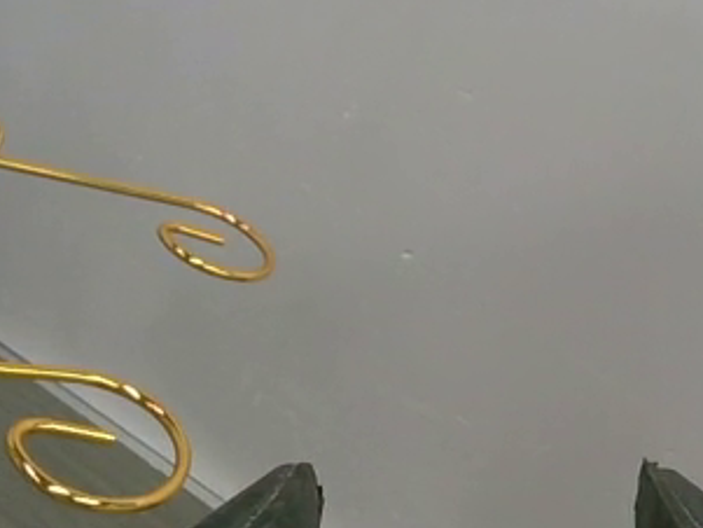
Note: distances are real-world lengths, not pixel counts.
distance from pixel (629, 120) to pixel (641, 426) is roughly 0.17 m
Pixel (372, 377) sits 0.59 m from the camera.
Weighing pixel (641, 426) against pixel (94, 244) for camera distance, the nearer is pixel (641, 426).
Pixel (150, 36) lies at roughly 0.61 m from the camera.
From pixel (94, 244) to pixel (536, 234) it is 0.32 m.
